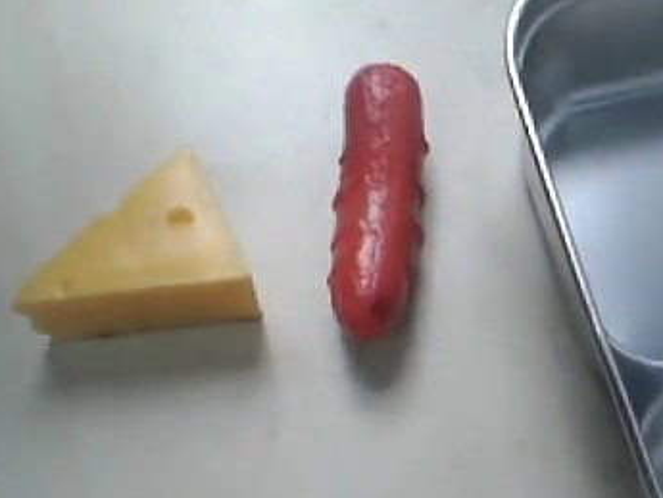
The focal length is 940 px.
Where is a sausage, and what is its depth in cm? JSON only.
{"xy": [377, 199], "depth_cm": 30.3}
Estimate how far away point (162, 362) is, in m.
0.31
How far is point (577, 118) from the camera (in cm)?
34.5
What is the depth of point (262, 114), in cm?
34.3
